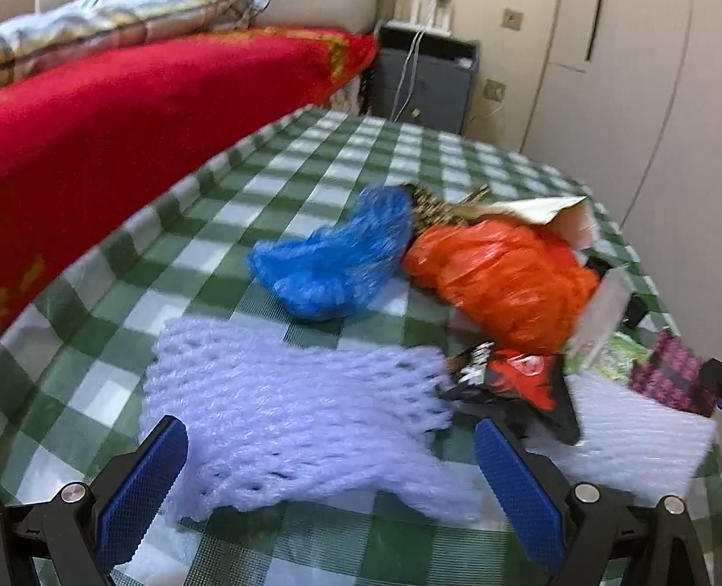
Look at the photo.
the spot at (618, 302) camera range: 8.2 inches
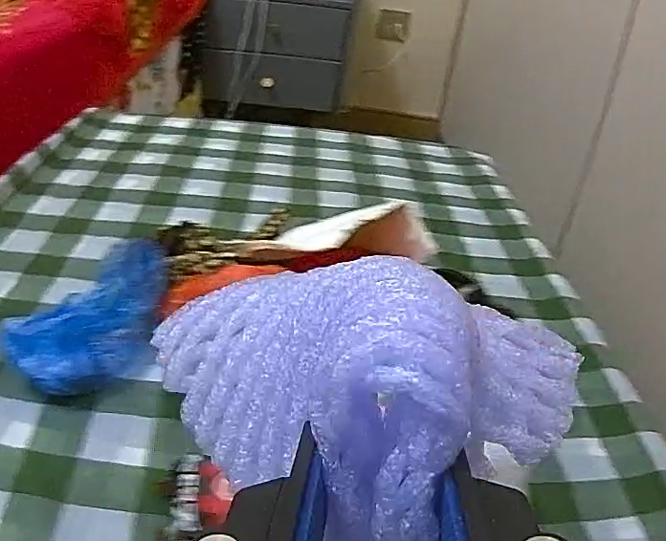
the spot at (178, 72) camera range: 42.2 inches
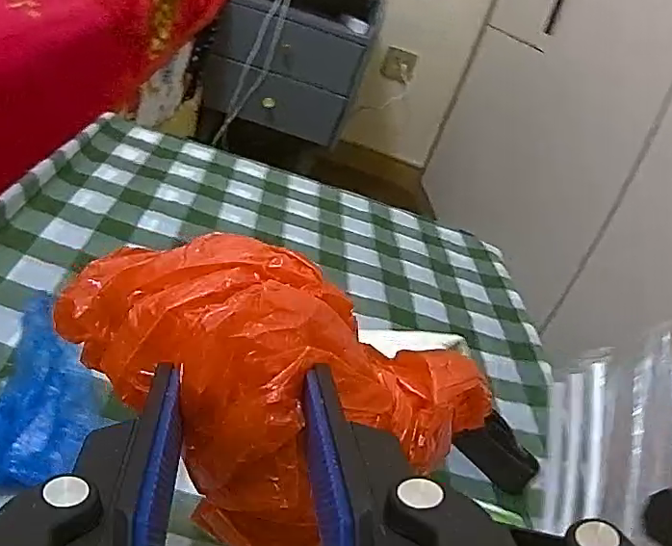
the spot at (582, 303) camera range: 31.7 inches
